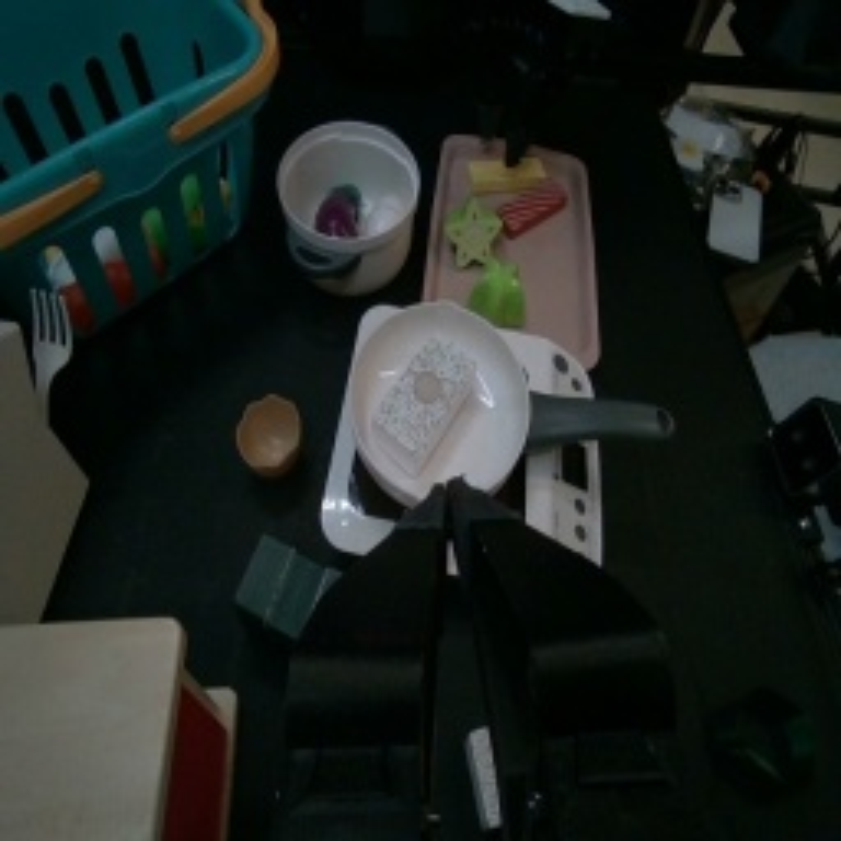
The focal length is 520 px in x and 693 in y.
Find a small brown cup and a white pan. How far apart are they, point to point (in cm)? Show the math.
Small brown cup: at (267, 431), depth ≈ 36.3 cm
White pan: at (497, 418), depth ≈ 33.4 cm
Offset in the image plane ≈ 15.8 cm
Depth offset = 36.3 - 33.4 = 2.9 cm
Total distance = √(offset in the image plane² + depth offset²) = √(15.8² + 2.9²) = 16.1 cm
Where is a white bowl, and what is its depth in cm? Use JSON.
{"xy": [346, 202], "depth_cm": 46.2}
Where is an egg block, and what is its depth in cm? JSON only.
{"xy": [494, 175], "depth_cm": 50.8}
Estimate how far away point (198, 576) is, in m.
0.336
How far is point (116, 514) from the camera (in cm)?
35.0
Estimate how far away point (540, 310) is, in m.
0.449
